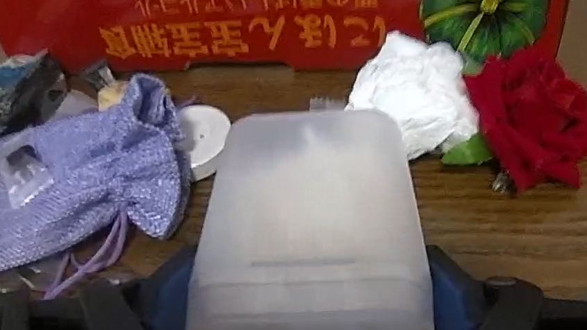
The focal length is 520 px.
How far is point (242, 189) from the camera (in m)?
0.134
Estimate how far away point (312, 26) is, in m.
0.239
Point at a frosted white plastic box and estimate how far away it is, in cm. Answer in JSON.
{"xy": [309, 288], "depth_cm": 10.9}
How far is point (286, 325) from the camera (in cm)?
10.5
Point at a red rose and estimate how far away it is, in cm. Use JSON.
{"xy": [536, 113], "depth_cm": 18.0}
